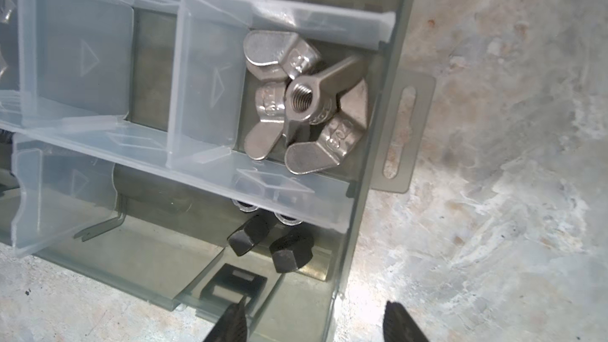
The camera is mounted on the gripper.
Say whether the arm needs to shift left or right to align with the silver nut located at x=0, y=5.
left

vertical offset of the silver nut located at x=0, y=5 from the tool axis in the gripper's frame? Answer in inches. Just the number. Positive means up.
3.5

how much further forward from the gripper tips to the silver nut located at x=0, y=5
Answer in inches. Just the number.
5.2

